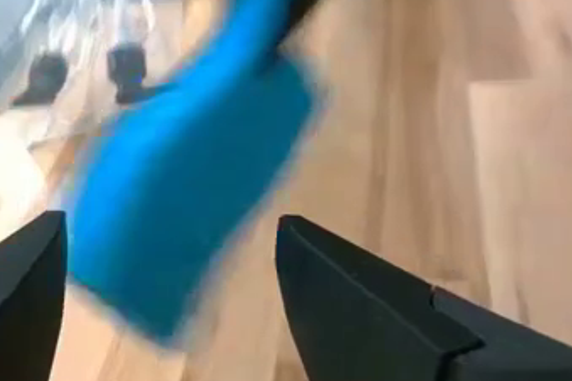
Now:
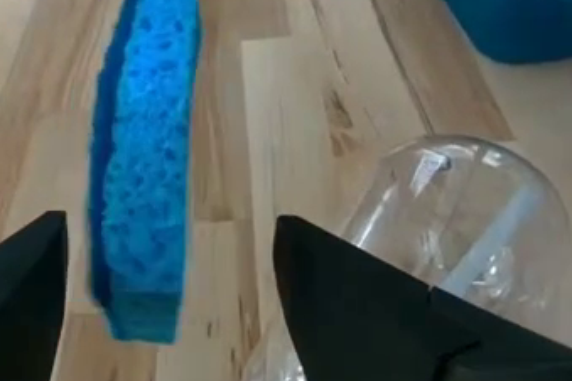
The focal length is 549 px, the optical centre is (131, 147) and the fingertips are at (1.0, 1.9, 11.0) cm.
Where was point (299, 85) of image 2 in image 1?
[545, 136]
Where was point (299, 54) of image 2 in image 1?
[544, 100]
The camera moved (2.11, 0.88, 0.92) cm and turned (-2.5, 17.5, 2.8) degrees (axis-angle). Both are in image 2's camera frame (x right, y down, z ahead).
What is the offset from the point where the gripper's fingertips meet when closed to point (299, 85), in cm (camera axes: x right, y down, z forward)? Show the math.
Same point in image 1: (545, 136)
Lens distortion: small, but the parallax is too slight for a reliable depth
Estimated depth ≈ 33.1 cm
Right of the camera = (x − centre x) × depth / focal length = (299 − 131) × 33.1 / 549 = 10.1 cm
Down from the camera = (y − centre y) × depth / focal length = (85 − 147) × 33.1 / 549 = -3.7 cm
Offset = (right, down, depth) − fingertips = (10.1, -3.7, 33.1) − (1.0, 1.9, 11.0) = (9.1, -5.6, 22.1) cm
Would the fingertips close on that exact spot? no
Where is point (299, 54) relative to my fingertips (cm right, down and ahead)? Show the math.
Same point in image 1: (544, 100)
Lens distortion: small, but the parallax is too slight for a reliable depth
Estimated depth ≈ 34.8 cm
Right of the camera = (x − centre x) × depth / focal length = (299 − 131) × 34.8 / 549 = 10.6 cm
Down from the camera = (y − centre y) × depth / focal length = (54 − 147) × 34.8 / 549 = -5.9 cm
Offset = (right, down, depth) − fingertips = (10.6, -5.9, 34.8) − (1.0, 1.9, 11.0) = (9.6, -7.8, 23.8) cm
Would the fingertips close on that exact spot? no
